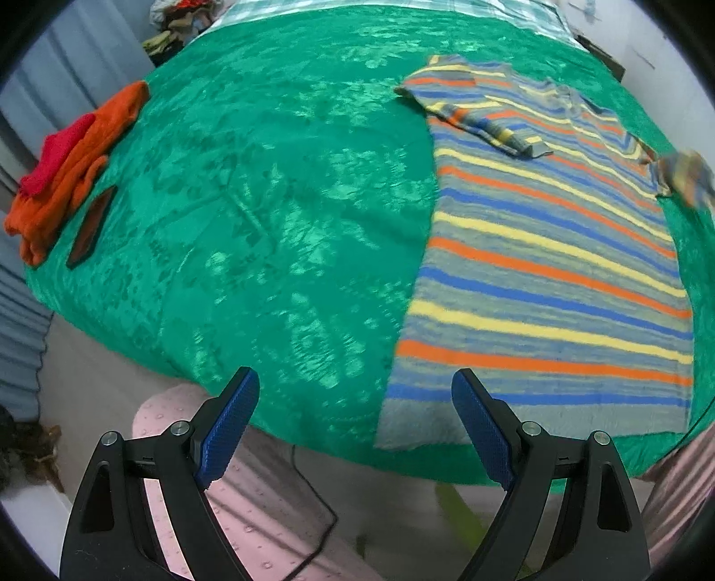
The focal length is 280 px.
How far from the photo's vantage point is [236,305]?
20.0cm

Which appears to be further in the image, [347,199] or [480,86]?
[480,86]

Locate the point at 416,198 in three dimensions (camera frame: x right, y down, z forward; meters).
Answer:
(0.054, -0.085, 0.224)

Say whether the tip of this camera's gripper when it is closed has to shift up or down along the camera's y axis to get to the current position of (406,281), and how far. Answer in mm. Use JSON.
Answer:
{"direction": "up", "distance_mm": 46}

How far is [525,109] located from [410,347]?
0.371 metres

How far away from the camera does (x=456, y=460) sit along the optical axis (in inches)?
6.18

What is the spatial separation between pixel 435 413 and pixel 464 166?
21.8 centimetres

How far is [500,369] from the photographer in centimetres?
16.8

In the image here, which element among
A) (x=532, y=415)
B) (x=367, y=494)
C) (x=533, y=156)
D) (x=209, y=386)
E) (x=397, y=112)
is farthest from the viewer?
(x=367, y=494)

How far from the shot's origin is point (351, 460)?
0.167 m

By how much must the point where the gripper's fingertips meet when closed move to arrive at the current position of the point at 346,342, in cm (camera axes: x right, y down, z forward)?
(-0.5, -0.4, 5.5)

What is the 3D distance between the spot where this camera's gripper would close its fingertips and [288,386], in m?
0.072

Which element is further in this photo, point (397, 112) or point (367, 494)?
point (367, 494)

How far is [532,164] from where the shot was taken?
0.227 m

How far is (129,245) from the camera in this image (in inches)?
9.32

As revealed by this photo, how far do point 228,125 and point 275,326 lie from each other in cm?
30.2

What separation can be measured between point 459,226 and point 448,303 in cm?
6.8

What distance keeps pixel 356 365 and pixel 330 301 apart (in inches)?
1.95

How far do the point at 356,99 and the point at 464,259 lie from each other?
9.99 inches

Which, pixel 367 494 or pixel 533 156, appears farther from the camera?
pixel 367 494

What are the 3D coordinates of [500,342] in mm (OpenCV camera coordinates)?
(104, 32, 175)

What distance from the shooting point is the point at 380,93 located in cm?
28.9

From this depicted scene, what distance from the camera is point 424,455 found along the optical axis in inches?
6.34

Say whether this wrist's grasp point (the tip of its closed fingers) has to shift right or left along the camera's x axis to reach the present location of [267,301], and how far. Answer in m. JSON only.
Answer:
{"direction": "left", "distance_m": 0.064}

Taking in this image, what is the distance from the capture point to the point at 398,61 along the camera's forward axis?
0.324 m

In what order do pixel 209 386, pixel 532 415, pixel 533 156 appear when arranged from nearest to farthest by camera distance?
pixel 532 415
pixel 209 386
pixel 533 156

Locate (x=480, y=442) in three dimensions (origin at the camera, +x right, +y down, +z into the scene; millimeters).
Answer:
(47, 53, 84)
